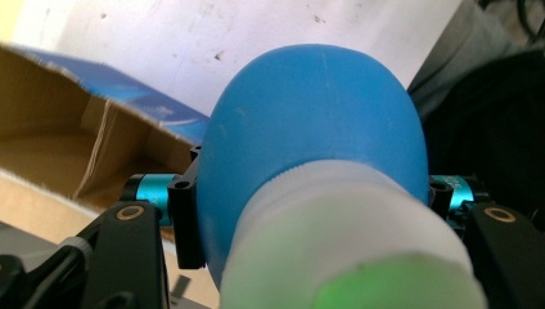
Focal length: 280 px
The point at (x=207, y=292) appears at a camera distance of 47 cm.
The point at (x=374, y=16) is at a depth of 38 cm.
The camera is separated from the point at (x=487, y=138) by 43 cm.
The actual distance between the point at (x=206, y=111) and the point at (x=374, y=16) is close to 27 cm.
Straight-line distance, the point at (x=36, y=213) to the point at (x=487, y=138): 71 cm.
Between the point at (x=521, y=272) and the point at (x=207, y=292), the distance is 49 cm.
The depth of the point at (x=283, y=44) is 38 cm.
